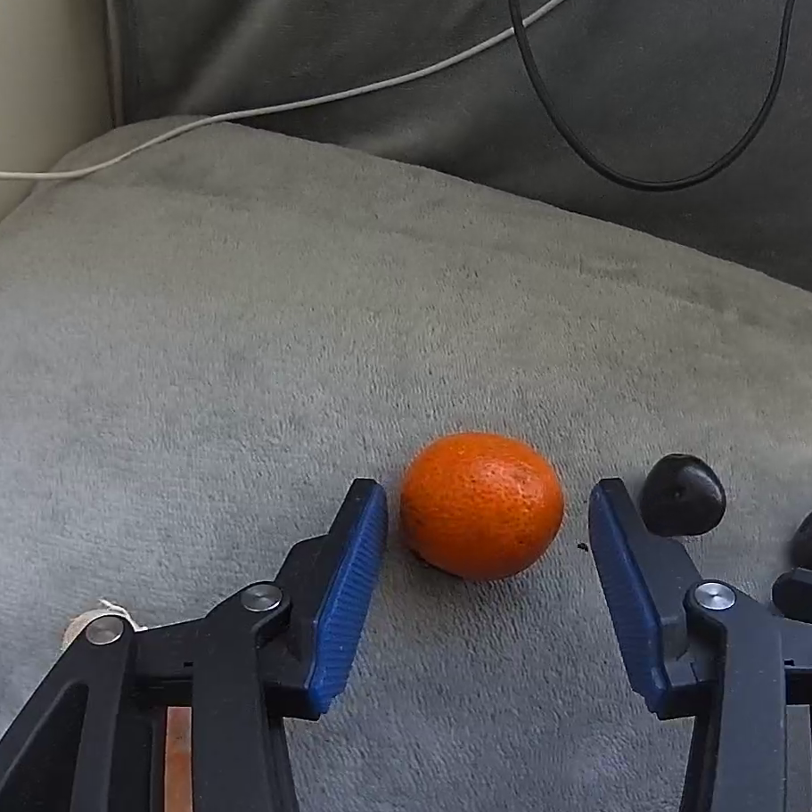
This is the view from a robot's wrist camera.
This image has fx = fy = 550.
Carrying the mandarin to the grey seat cushion @ (160, 329) means a horizontal move to the left in the frame.
Considering only the image's vertical axis, the way the grey seat cushion @ (160, 329) lies from the mandarin is up.
